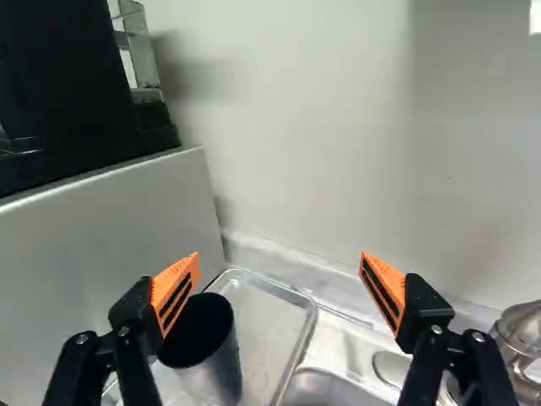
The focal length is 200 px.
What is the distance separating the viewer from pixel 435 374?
0.084 meters

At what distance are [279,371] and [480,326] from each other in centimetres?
33.5

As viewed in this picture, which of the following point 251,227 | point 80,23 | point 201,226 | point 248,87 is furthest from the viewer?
point 251,227

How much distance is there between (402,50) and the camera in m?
0.240

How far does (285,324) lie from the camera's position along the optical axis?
0.400 metres

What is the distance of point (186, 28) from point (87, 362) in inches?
18.52

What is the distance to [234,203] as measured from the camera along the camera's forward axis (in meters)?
0.482

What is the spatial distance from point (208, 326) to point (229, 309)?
58mm

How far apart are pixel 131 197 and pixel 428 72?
40.4cm

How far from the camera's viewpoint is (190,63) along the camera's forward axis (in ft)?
1.219

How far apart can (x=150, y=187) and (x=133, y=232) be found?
0.217 feet

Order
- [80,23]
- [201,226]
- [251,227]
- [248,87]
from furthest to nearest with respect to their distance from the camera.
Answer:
[251,227]
[201,226]
[248,87]
[80,23]

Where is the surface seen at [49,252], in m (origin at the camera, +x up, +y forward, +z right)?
(-0.043, 0.202, -0.236)

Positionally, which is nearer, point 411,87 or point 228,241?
point 411,87

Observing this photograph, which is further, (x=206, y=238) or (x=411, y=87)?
(x=206, y=238)

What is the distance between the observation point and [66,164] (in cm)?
22.1

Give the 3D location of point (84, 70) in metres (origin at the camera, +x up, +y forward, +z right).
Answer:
(0.158, 0.219, -0.217)

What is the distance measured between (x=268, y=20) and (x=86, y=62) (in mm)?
239

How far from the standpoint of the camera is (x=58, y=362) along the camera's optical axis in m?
0.088

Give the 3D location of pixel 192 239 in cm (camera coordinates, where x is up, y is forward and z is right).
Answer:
(-5.4, 37.8, -16.1)

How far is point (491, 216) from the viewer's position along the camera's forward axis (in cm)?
27.1

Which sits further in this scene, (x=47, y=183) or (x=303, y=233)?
(x=303, y=233)

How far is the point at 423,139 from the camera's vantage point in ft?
0.884
